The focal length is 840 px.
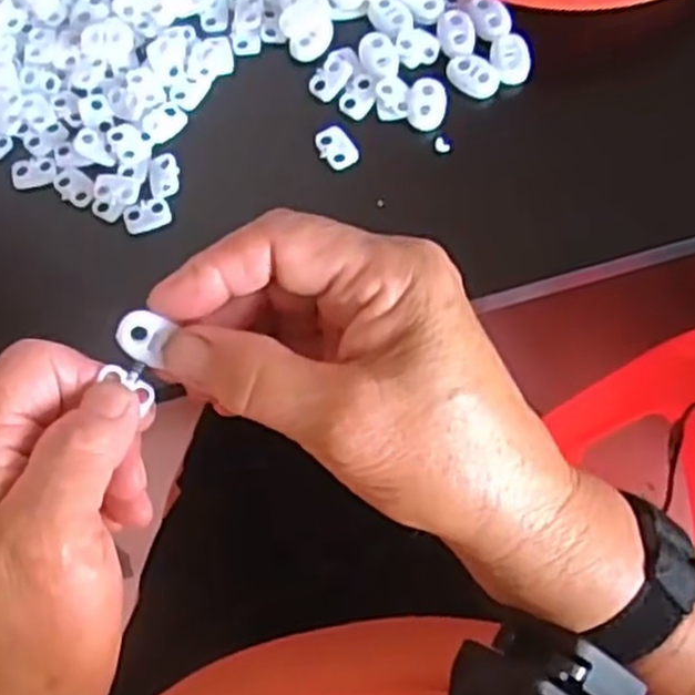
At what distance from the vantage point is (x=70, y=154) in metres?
0.353

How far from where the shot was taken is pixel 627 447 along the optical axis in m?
0.755

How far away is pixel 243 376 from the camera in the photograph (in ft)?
0.779

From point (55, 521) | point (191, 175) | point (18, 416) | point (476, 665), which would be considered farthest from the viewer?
point (191, 175)

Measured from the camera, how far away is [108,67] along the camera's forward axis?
366mm

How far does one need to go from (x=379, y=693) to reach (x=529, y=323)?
885 mm

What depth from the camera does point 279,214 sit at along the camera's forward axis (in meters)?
0.244

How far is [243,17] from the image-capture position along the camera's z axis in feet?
1.247

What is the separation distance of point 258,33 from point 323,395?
21.2 cm

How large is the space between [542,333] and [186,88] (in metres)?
0.871

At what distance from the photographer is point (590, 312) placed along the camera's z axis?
1169 mm

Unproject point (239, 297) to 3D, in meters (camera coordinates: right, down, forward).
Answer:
(-0.033, -0.015, 0.261)

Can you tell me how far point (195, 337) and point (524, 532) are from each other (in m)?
0.111

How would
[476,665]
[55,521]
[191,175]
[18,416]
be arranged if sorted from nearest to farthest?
[55,521]
[18,416]
[476,665]
[191,175]

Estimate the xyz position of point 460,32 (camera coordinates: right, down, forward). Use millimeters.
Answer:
(47, -132, 378)

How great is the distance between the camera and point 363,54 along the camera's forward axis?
37.3 centimetres

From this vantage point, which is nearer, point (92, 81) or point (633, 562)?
point (633, 562)

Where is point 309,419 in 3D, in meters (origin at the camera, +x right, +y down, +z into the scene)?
(-0.010, 0.020, 0.231)

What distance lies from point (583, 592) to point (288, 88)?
237 millimetres

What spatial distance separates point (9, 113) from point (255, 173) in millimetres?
109

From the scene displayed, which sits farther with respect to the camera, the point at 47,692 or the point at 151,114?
the point at 151,114

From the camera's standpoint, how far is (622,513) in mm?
266

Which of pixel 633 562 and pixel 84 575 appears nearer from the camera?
pixel 84 575
